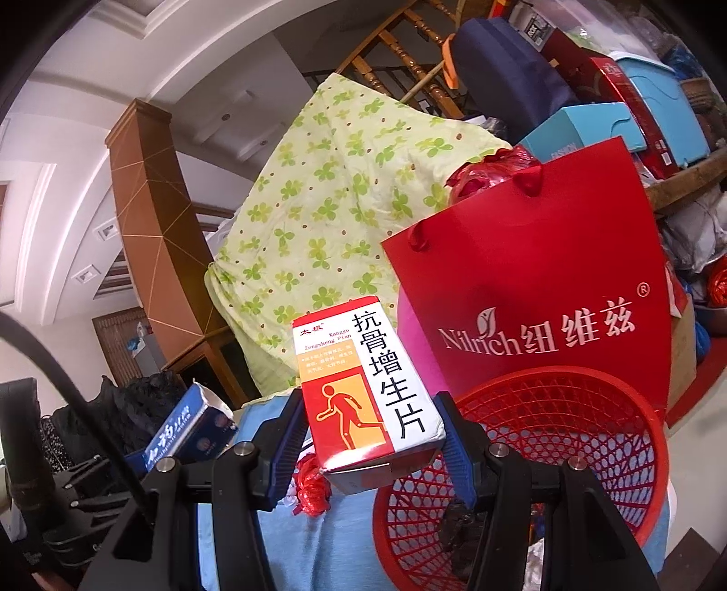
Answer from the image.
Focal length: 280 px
red wrapper (x, y)	column 314, row 487
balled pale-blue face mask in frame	no
straight-line distance pixel column 214, row 449 to pixel column 574, row 197	0.346 m
measured depth of the basket at column 568, row 409	0.222 m
